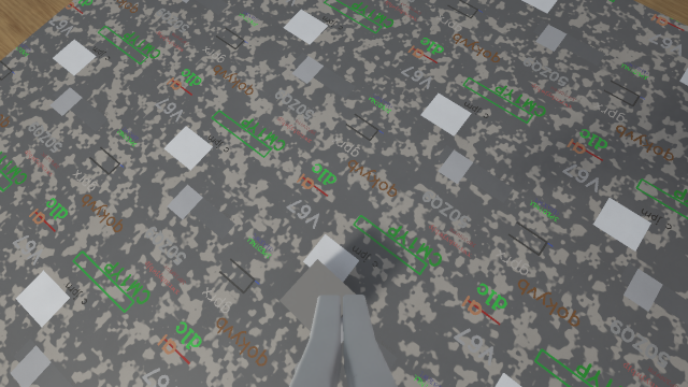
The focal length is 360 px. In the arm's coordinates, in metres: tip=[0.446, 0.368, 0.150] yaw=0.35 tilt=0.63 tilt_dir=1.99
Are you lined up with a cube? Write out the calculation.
Cube: pixel (310, 291)
Going straight down, the gripper lands at: (350, 309)
Gap right in the picture ≈ -0.026 m
Gap up in the picture ≈ 0.013 m
Picture right, in the arm's axes = (cos(yaw), sin(yaw)) = (cos(0.35), sin(0.35)) = (0.939, 0.343)
Picture up, in the arm's axes = (-sin(yaw), cos(yaw)) = (-0.343, 0.939)
Move = gap right × picture right + gap up × picture up = -0.026 × (0.939, 0.343) + 0.013 × (-0.343, 0.939) = (-0.029, 0.003) m
Goal = tip + move = (0.446, 0.368) + (-0.029, 0.003) = (0.417, 0.371) m
Length of the move = √((-0.029)² + 0.003²) = 0.029 m
Lined up (within 0.02 m)? 0.029 ≥ 0.02, so no
